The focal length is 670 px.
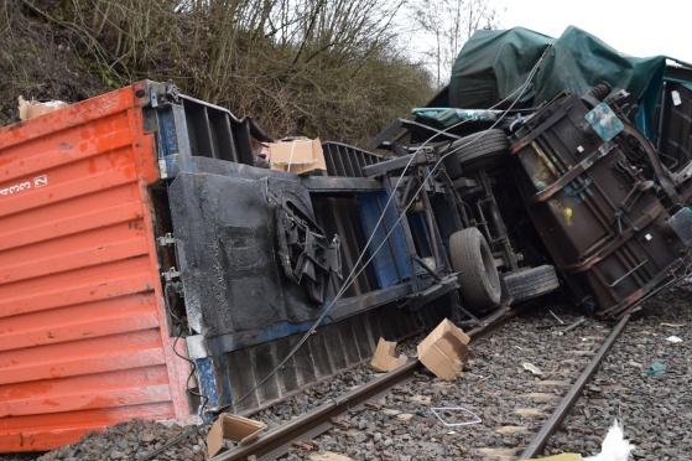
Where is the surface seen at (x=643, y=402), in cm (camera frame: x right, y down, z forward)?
(217, 126, 498)

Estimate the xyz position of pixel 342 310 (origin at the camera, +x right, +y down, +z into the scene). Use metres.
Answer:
(-0.03, 0.67, 5.60)

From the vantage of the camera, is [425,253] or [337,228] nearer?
[337,228]

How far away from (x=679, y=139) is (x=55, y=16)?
9834 mm

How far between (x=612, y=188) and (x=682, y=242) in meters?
1.03

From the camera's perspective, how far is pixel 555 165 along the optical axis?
28.6 feet

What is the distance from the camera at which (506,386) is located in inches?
218

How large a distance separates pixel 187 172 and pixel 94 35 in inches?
246

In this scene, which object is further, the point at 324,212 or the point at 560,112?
the point at 560,112

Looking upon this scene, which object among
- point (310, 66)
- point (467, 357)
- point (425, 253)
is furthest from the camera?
point (310, 66)

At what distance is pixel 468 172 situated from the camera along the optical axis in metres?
8.77

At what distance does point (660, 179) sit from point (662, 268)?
1.13 m

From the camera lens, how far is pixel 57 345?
4.66 m

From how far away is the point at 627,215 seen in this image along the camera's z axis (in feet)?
28.1

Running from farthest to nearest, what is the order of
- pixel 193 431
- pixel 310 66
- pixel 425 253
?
pixel 310 66
pixel 425 253
pixel 193 431

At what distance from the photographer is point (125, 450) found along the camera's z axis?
3.97 m

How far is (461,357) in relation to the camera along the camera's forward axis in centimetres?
604

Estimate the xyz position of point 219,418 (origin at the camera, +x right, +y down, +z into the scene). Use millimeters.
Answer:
(-732, 1087, 3789)

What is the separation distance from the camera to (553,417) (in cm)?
437

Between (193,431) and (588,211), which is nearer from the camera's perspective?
(193,431)

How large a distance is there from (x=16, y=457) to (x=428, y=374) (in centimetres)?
344

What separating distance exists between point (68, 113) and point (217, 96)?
6.38 metres

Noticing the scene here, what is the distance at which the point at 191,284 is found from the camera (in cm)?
426
